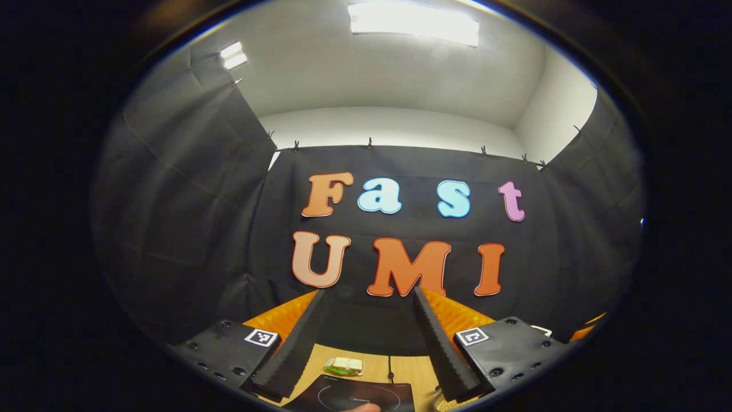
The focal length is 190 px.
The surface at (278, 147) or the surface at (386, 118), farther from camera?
When the surface at (278, 147) and the surface at (386, 118) are compared by camera distance, the farther is the surface at (386, 118).
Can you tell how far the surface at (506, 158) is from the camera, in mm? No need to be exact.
The surface at (506, 158) lies at roughly 913 mm from the camera.
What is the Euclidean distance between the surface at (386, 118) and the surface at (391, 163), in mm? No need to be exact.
Taking depth into account, the surface at (386, 118) and the surface at (391, 163) are 1784 mm apart.
